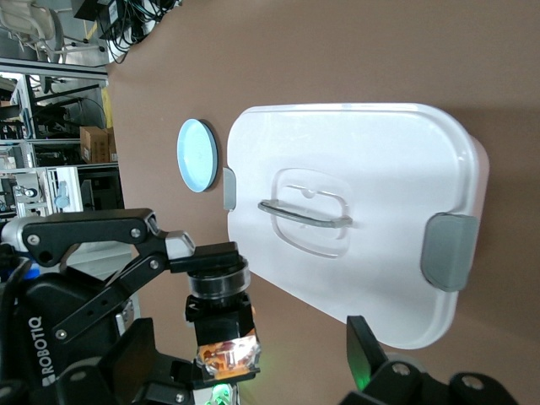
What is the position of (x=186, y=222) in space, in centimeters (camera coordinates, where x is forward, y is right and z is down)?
(97.1, -25.5, 5.5)

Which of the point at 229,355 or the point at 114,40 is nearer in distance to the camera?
the point at 229,355

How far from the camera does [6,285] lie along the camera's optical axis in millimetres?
180

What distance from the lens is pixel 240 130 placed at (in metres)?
0.45

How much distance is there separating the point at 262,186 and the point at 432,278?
0.23m

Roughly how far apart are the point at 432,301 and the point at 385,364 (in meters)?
0.20

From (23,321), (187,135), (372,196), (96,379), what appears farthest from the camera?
(187,135)

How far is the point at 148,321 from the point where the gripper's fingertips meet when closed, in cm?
4.9

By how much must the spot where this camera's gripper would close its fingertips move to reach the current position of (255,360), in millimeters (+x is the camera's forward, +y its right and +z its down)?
(27, 1, 33)

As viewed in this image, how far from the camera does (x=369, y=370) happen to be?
0.374ft

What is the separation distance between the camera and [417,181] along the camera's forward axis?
0.908 ft

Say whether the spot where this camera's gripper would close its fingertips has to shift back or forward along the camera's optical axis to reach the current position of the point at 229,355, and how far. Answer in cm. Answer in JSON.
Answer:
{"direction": "forward", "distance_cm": 2.3}

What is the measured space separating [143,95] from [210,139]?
1.452ft

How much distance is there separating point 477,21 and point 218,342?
41.7 centimetres

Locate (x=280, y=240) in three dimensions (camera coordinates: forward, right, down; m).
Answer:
(0.425, 0.011, 0.047)

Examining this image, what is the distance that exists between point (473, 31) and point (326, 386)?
612mm

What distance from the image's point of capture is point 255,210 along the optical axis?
45.4cm

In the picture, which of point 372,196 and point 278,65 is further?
point 278,65

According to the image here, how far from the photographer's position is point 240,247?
490 millimetres

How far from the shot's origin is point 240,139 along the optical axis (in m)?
0.45

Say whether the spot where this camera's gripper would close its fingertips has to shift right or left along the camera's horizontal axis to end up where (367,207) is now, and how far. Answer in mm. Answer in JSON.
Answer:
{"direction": "right", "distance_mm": 104}

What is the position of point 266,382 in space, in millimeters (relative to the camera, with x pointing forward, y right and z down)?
(775, -14, 427)

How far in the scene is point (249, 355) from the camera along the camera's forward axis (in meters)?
0.19

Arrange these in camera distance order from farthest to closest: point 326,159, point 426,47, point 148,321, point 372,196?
point 426,47 → point 326,159 → point 372,196 → point 148,321

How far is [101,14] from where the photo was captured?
3.756 feet

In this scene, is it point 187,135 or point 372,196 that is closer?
point 372,196

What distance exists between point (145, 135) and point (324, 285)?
935 mm
